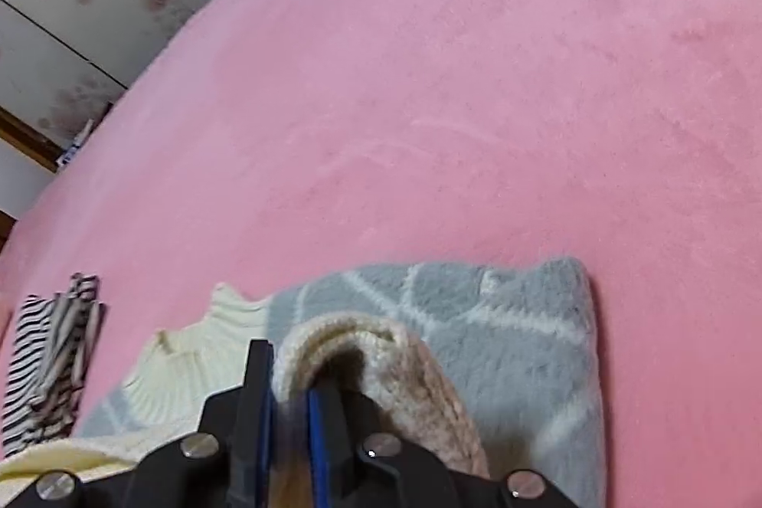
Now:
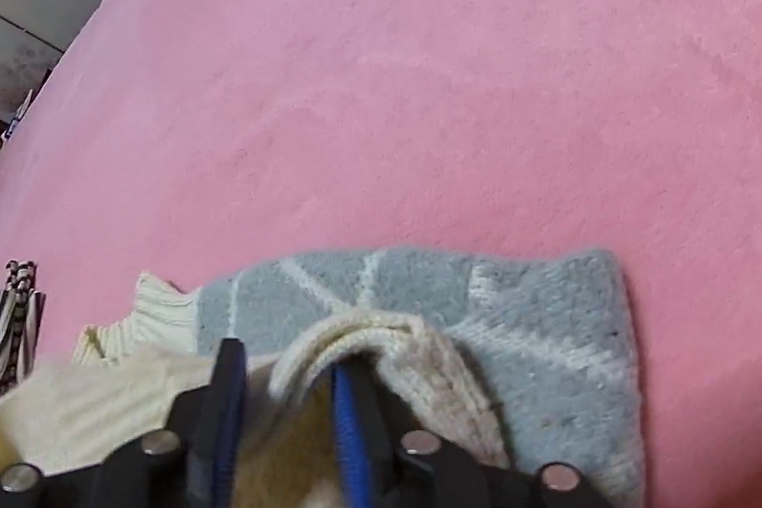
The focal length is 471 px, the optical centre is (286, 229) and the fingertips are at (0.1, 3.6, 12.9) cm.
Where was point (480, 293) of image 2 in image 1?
[488, 290]
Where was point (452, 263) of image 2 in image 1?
[470, 270]
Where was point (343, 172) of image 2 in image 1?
[397, 207]
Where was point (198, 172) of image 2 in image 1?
[274, 203]
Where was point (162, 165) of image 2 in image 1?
[238, 196]
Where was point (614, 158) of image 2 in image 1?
[591, 198]
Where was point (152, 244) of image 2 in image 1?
[228, 261]
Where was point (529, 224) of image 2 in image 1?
[530, 244]
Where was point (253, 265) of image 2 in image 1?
[321, 276]
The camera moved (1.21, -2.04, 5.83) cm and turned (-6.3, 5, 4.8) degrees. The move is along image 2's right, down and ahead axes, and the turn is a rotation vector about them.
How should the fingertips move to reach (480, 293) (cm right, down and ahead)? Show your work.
Same point in image 1: (488, 290)
Lens distortion: large, but it has little effect on this depth
Without the rotation = (488, 290) rotated by (6.3, -5, -4.8) degrees = (442, 222)
Parallax in y = 222 - 293 = -71 px
Pixels from centre = 222 - 229 = -7 px
Depth = (focal length · move down - pixels from centre · move ahead) / parallax = (471 · (-2.04) - (-7) · 5.83) / (-71) = (-960.84 - (-40.81)) / (-71) = -920.03 / (-71) = 13.0 cm
Right of the camera ≈ 5.7 cm
Down from the camera ≈ 1.9 cm
Offset = (right, down, depth) - fingertips = (5.7, 1.9, 13.0) - (0.1, 3.6, 12.9) = (5.6, -1.7, 0.1) cm
Would closing now pinch that exact spot? no
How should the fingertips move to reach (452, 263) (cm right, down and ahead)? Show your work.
Same point in image 1: (470, 270)
Lens distortion: small
Without the rotation = (470, 270) rotated by (6.3, -5, -4.8) degrees = (424, 204)
Parallax in y = 204 - 263 = -59 px
Pixels from centre = 204 - 229 = -25 px
Depth = (focal length · move down - pixels from centre · move ahead) / parallax = (471 · (-2.04) - (-25) · 5.83) / (-59) = (-960.84 - (-145.75)) / (-59) = -815.09 / (-59) = 13.8 cm
Right of the camera ≈ 5.1 cm
Down from the camera ≈ 1.0 cm
Offset = (right, down, depth) - fingertips = (5.1, 1.0, 13.8) - (0.1, 3.6, 12.9) = (5.0, -2.6, 0.9) cm
Would closing now pinch that exact spot? no
